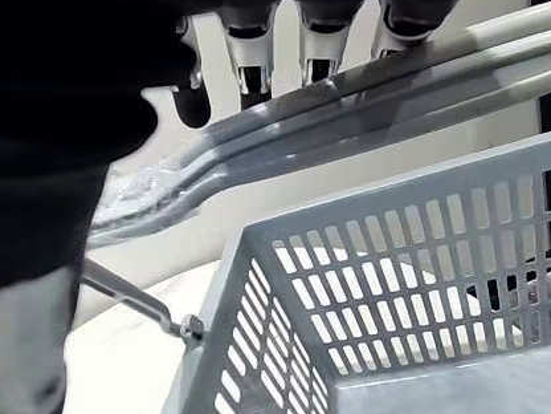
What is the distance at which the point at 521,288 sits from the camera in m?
0.35

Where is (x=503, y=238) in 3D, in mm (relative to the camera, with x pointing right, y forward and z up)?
(187, 341, -25)

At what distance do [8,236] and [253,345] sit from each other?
27.2 cm

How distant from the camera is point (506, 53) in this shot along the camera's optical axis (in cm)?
10.7

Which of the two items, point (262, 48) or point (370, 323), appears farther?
point (370, 323)

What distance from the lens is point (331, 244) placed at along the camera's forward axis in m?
0.38

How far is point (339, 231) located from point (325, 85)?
0.781 feet

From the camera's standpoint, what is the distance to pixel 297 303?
38.1cm

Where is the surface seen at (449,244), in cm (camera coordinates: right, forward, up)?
(14.5, 34.6, -3.1)

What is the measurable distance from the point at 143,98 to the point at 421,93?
0.264 feet

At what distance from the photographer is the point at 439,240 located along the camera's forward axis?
13.53 inches

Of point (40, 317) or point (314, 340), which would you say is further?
point (314, 340)

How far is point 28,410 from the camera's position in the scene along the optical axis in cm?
8.1

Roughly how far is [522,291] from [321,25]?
1.017 ft

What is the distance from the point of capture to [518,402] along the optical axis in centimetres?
34.7

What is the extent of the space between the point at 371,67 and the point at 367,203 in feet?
0.73

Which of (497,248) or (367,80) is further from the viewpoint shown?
(497,248)

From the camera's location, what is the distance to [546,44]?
105mm

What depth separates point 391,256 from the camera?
35.8 cm

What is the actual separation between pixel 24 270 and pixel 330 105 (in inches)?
3.47

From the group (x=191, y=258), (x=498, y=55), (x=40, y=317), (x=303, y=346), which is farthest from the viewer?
(x=191, y=258)

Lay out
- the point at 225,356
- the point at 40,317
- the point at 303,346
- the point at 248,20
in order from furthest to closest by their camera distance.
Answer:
the point at 303,346 → the point at 225,356 → the point at 248,20 → the point at 40,317

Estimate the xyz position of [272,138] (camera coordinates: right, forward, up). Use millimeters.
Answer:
(-1, 123, 21)
